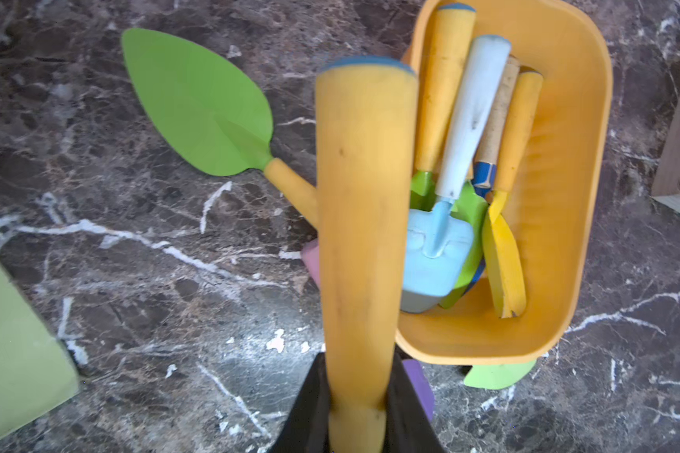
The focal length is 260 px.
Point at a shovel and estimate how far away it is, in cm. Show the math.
Pixel: (205, 104)
Edge pixels: (189, 162), (258, 87)
Size in pixels = √((258 − 189)² + (162 − 87)²) = 102 px
Physical size ≈ 7.1 cm
Distance = focal length × physical size ÷ size in pixels = 260 × 7.1 ÷ 102 = 18.1 cm
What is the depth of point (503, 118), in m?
0.23
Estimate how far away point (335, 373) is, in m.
0.07
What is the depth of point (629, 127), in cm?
29.4
